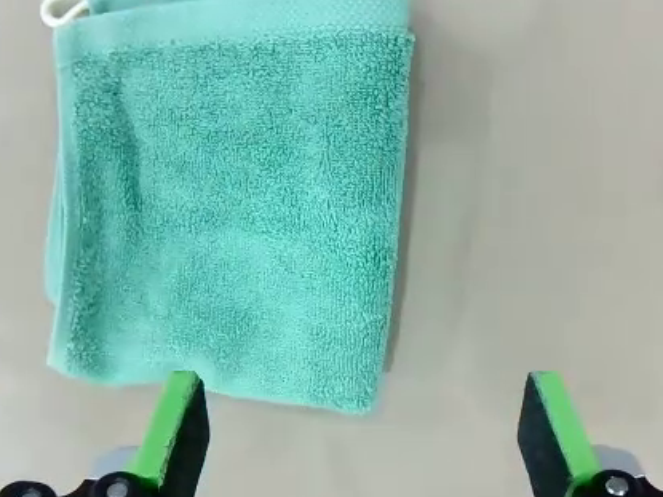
Prompt: The surface at (435, 347): less than 0.2 m from camera? Return a boolean.
Response: False

Prompt: Range to the surface at (99, 395)? [m] A rough figure will do. Number only.
Response: 0.32

Prompt: The surface at (138, 403) or the surface at (326, 198): which one is nearer the camera?
Response: surface at (326, 198)

Prompt: What's the camera's distance to the surface at (235, 488)? [m] A rough figure will do. Number only.
Response: 0.31

Prompt: Work out how far the surface at (619, 21) is from the camera's viewpoint. [m] A rough figure will do. Number only.
Response: 0.21

Prompt: How far is the surface at (210, 85) from where the picture was taken? [m] A rough figure will do. Number only.
Response: 0.24

Prompt: The surface at (99, 395) to the surface at (235, 488), how far? [m] A rough figure will do. Number only.
Response: 0.10

